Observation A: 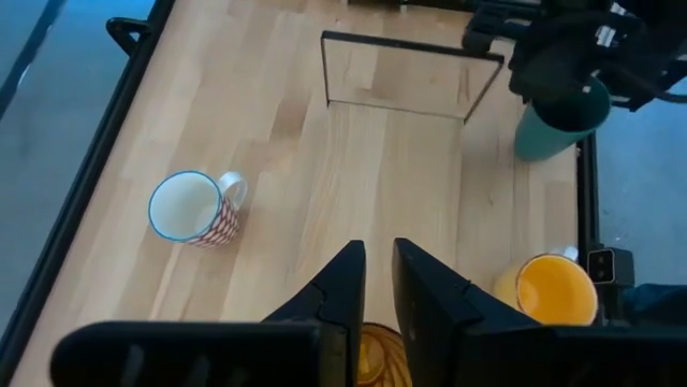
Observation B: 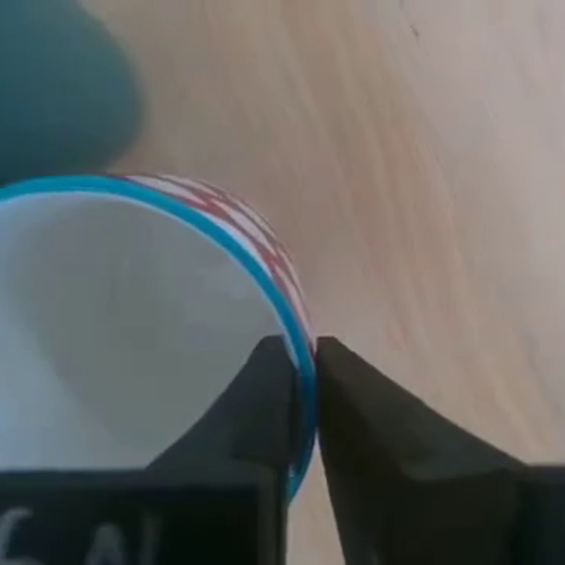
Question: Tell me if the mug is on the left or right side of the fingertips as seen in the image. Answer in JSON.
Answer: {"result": "left"}

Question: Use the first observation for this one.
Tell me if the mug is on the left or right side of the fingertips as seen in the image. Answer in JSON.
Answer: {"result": "left"}

